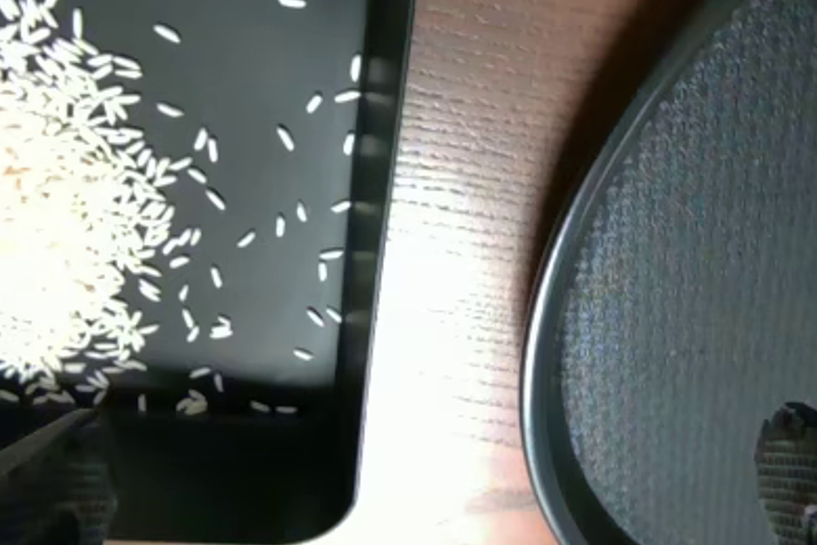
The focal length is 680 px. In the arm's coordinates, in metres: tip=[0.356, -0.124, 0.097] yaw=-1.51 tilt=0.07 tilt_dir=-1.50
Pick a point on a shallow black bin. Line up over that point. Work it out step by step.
Shallow black bin: pixel (237, 474)
Spot straight below the gripper: (412, 156)
Gap right in the image ≈ -0.056 m
Gap up in the image ≈ -0.099 m
Image right, in the arm's axes = (cos(yaw), sin(yaw)) = (cos(-1.51), sin(-1.51)) = (0.061, -0.998)
Image up, in the arm's axes = (-sin(yaw), cos(yaw)) = (0.998, 0.061)
Move = gap right × image right + gap up × image up = -0.056 × (0.061, -0.998) + (-0.099) × (0.998, 0.061) = (-0.102, 0.050) m
Target = tip + move = (0.356, -0.124) + (-0.102, 0.050) = (0.254, -0.074) m
Length of the move = √((-0.102)² + 0.050²) = 0.114 m
Lined up before the move (within 0.02 m)? 0.114 ≥ 0.02, so no
